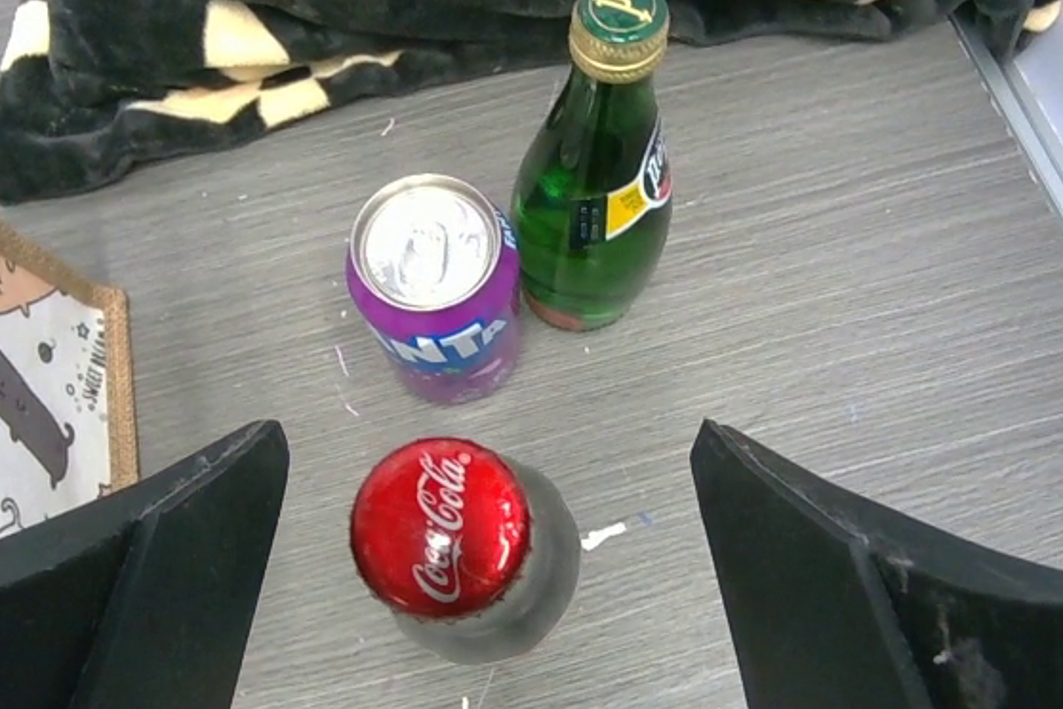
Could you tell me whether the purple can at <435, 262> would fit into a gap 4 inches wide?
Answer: yes
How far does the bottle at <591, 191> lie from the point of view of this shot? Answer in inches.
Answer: Estimated at 10.3 inches.
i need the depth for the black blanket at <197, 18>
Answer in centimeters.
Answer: It's 37.6 centimeters away.
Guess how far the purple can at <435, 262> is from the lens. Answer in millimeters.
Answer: Approximately 265 millimeters.
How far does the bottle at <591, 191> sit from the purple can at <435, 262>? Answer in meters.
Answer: ~0.060 meters
